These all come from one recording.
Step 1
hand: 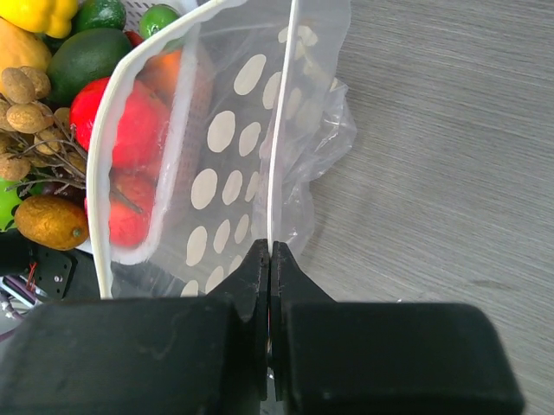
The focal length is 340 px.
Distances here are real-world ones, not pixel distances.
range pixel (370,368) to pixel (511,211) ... 34.7 centimetres.
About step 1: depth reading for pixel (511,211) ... 31.0 centimetres.
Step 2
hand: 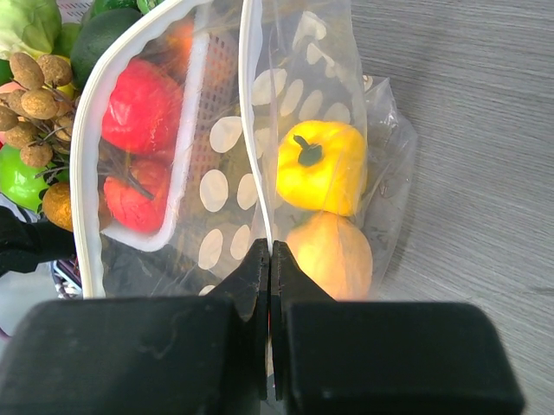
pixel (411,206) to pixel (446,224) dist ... 3.3 centimetres.
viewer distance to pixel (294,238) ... 18.3 centimetres.
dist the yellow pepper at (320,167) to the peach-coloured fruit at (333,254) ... 4.7 centimetres.
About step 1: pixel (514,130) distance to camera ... 30.7 centimetres.
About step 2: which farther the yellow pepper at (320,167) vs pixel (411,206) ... Pixel (411,206).
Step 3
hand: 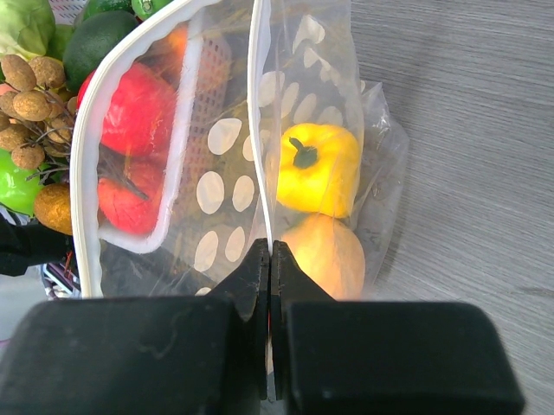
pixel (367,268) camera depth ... 32.8 centimetres.
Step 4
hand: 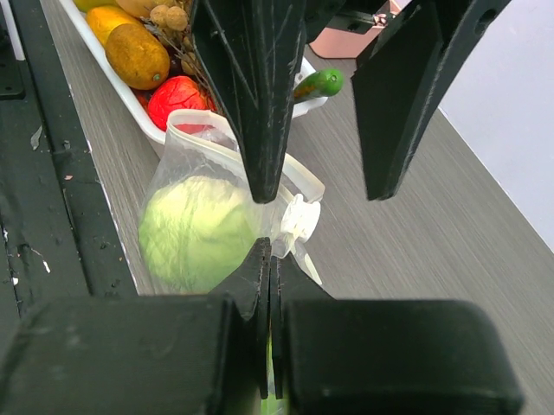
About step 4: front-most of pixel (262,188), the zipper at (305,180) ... Pixel (262,188).
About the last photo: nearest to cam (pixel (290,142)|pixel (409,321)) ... Pixel (409,321).
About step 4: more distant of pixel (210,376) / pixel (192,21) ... Pixel (192,21).
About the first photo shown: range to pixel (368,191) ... 35.2 centimetres.
